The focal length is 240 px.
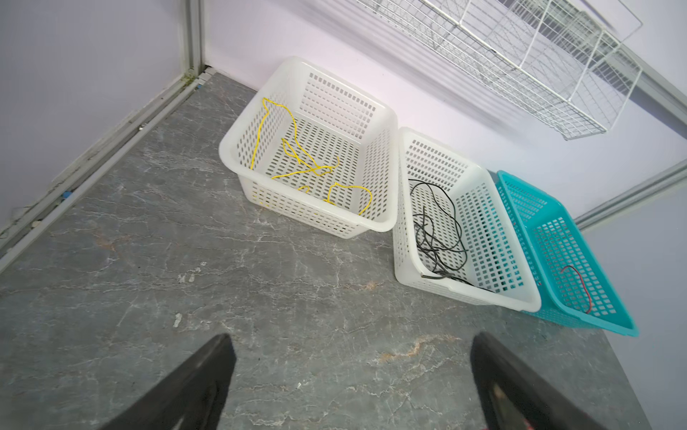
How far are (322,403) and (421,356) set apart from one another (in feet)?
0.559

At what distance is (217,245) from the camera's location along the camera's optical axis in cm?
34.6

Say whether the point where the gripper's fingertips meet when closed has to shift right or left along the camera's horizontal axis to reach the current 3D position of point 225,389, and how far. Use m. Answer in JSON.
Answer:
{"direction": "left", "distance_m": 0.045}

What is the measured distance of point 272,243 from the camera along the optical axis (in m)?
0.380

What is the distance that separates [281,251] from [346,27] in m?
0.438

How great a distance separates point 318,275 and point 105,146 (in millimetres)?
403

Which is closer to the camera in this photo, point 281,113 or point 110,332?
point 110,332

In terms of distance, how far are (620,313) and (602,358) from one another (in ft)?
0.428

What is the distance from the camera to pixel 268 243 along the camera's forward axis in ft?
1.242

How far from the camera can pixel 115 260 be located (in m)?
0.288

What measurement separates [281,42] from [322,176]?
0.290 metres

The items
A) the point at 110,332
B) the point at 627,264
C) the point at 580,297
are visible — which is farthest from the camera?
the point at 627,264

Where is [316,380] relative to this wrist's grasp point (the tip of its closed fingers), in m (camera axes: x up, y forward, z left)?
(-0.150, 0.213, 0.039)

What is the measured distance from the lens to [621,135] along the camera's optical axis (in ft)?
1.977

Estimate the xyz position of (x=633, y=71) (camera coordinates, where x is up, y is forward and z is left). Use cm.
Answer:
(25.6, 47.2, -55.9)

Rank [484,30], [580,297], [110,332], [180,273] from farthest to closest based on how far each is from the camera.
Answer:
[580,297]
[484,30]
[180,273]
[110,332]

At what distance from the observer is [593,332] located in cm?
60.5

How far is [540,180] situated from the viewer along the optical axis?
71.6 cm

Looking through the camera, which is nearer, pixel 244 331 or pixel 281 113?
pixel 244 331

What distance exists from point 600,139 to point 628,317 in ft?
1.305

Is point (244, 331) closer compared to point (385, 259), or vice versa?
point (244, 331)

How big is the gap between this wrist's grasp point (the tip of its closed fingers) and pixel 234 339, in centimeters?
26.1

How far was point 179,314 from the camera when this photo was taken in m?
0.286

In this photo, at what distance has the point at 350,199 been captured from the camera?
0.493 meters

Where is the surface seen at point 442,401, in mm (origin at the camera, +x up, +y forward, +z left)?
(-262, 358, -140)

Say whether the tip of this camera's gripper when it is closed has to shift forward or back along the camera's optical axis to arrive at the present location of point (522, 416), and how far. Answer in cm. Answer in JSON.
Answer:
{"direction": "back", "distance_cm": 2.5}

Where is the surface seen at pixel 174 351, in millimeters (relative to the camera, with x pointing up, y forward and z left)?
(-144, 267, 192)
